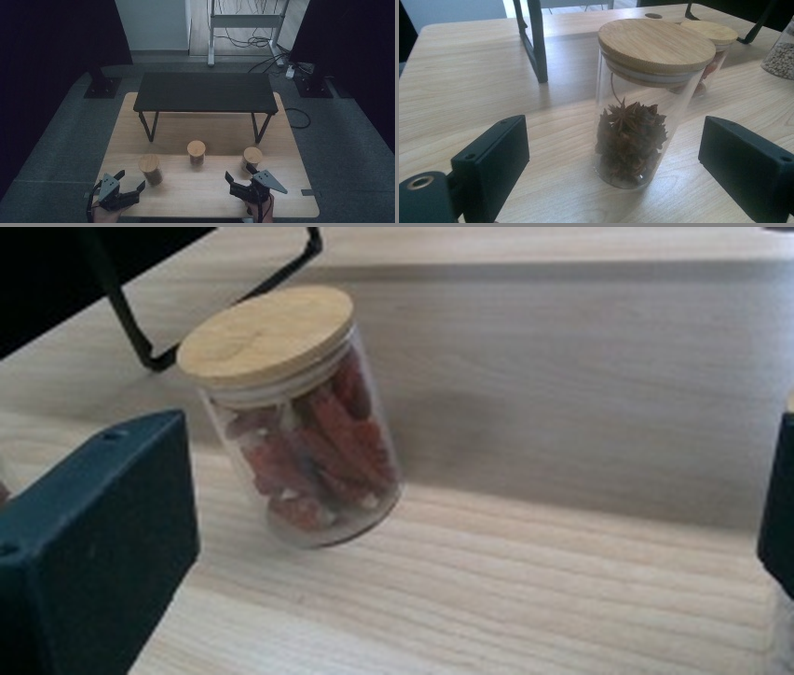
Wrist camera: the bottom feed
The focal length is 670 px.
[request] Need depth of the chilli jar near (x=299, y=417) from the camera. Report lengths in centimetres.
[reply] ~23.8 cm
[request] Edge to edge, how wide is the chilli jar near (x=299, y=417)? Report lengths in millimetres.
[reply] ~60 mm
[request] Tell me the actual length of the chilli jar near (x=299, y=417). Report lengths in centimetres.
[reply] ~10.3 cm
